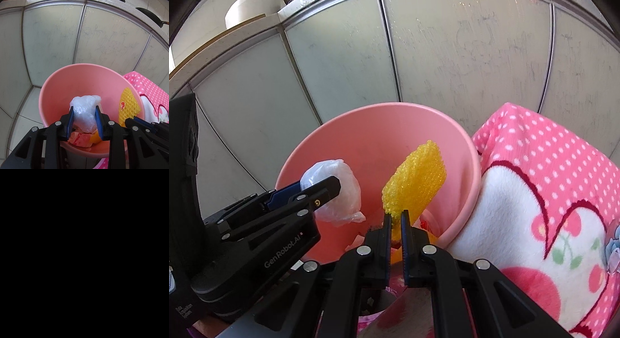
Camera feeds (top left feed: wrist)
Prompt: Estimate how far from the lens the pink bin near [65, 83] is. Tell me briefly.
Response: Along the camera's viewing axis, the pink bin near [65, 83] is 21.0 centimetres out.

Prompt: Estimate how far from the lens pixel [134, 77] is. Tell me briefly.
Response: Along the camera's viewing axis, pixel [134, 77] is 24.3 centimetres out.

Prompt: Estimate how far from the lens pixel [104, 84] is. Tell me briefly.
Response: Along the camera's viewing axis, pixel [104, 84] is 25.1 centimetres out.

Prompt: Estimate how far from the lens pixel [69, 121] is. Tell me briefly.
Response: Along the camera's viewing axis, pixel [69, 121] is 8.5 centimetres out.

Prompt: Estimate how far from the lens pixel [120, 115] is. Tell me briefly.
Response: Along the camera's viewing axis, pixel [120, 115] is 13.0 centimetres out.

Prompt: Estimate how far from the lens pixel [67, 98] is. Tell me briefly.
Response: Along the camera's viewing axis, pixel [67, 98] is 25.3 centimetres out.

